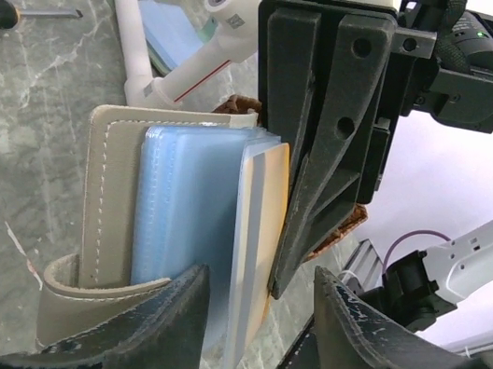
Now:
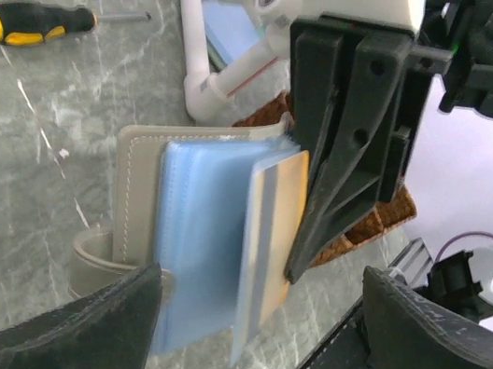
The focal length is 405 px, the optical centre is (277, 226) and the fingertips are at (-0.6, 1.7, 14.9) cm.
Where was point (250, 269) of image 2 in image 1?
[239, 280]
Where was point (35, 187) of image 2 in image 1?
out of view
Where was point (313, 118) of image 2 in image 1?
[290, 108]
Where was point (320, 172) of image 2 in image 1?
[302, 168]
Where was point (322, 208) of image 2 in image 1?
[307, 208]
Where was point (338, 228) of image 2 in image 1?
[320, 232]
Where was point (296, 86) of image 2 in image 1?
[269, 73]
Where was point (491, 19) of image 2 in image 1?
[453, 25]
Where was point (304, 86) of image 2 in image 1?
[279, 72]
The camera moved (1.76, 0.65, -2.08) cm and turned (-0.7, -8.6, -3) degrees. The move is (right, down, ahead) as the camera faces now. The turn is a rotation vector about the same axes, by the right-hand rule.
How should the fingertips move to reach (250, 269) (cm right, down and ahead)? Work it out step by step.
In image 1: (239, 280)
Lens distortion: small
Without the rotation = (239, 280) rotated by (0.7, 8.6, 3) degrees = (297, 274)
Parallax in x = 297 - 250 = 47 px
Pixels from centre = 297 - 277 = 20 px
Depth = (focal length * move right - pixels from centre * move ahead) / parallax = (405 * 1.76 - 20 * (-2.08)) / 47 = (712.8 - (-41.6)) / 47 = 754.4 / 47 = 16.1 cm
Right of the camera = (x - centre x) * depth / focal length = (250 - 277) * 16.1 / 405 = -1.1 cm
Down from the camera = (y - centre y) * depth / focal length = (269 - 226) * 16.1 / 405 = 1.7 cm
Offset = (right, down, depth) - fingertips = (-1.1, 1.7, 16.1) - (-0.6, 1.7, 14.9) = (-0.5, 0.0, 1.2) cm
Between the fingers? maybe
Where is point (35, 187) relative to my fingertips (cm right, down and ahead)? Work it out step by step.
In image 1: out of view, so can't triangulate
Depth ~ 27.5 cm
Right of the camera ~ -16.6 cm
Down from the camera ~ -2.6 cm
Offset = (right, down, depth) - fingertips = (-16.6, -2.6, 27.5) - (-0.6, 1.7, 14.9) = (-16.0, -4.3, 12.6) cm
Between the fingers? no
